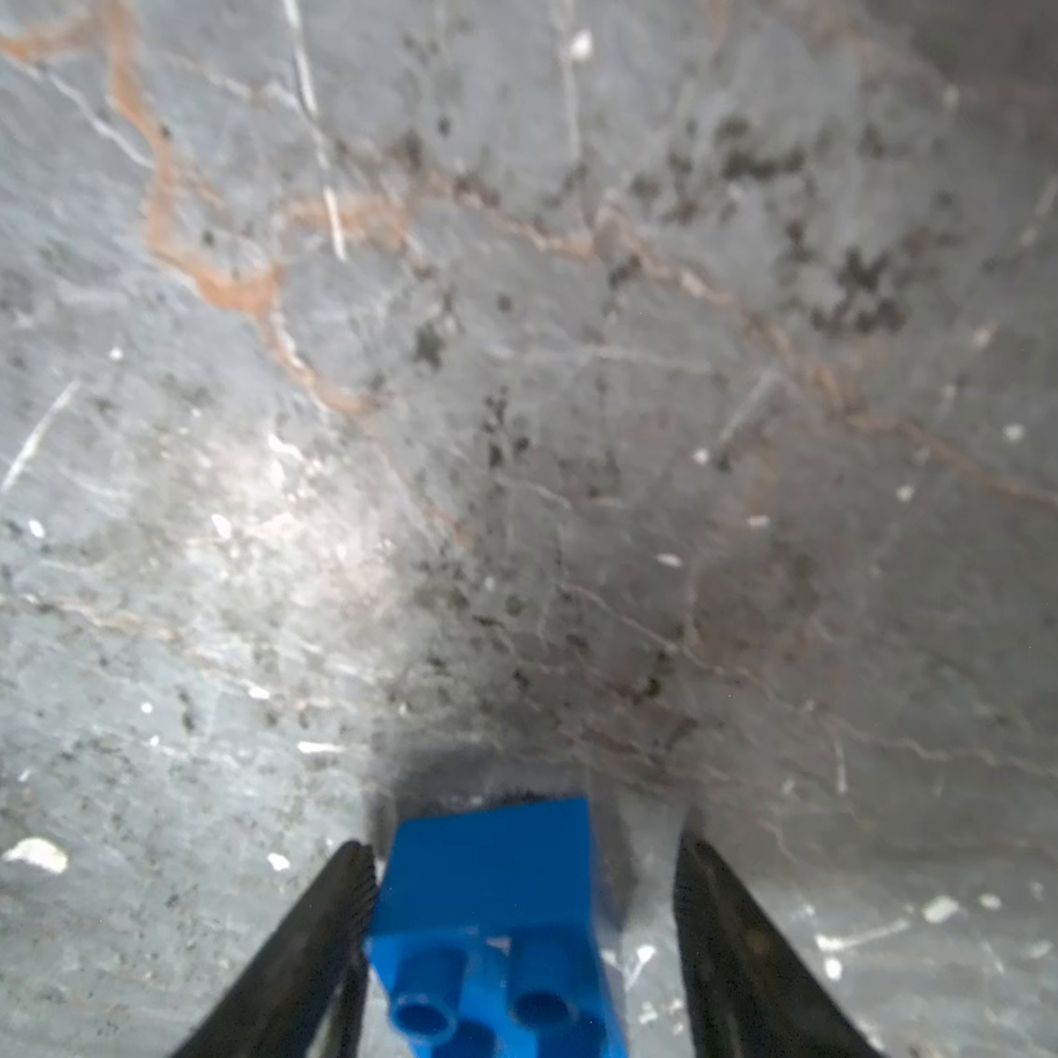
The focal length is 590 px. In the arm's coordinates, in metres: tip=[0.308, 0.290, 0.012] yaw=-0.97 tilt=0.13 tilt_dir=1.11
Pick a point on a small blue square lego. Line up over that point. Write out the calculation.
Small blue square lego: at (489, 927)
Spot straight below the gripper: (538, 868)
Error right in the picture ≈ -0.007 m
Error up in the picture ≈ 0.002 m
Picture right, in the arm's axes = (cos(yaw), sin(yaw)) = (cos(-0.97), sin(-0.97)) = (0.565, -0.825)
Picture up, in the arm's axes = (-sin(yaw), cos(yaw)) = (0.825, 0.565)
Move = error right · picture right + error up · picture up = -0.007 · (0.565, -0.825) + 0.002 · (0.825, 0.565) = (-0.002, 0.007) m
New position = tip + move = (0.308, 0.290) + (-0.002, 0.007) = (0.306, 0.297) m
Distance to move = √((-0.002)² + 0.007²) = 0.007 m
Lined up before moving (within 0.02 m)? 0.007 < 0.02, so yes
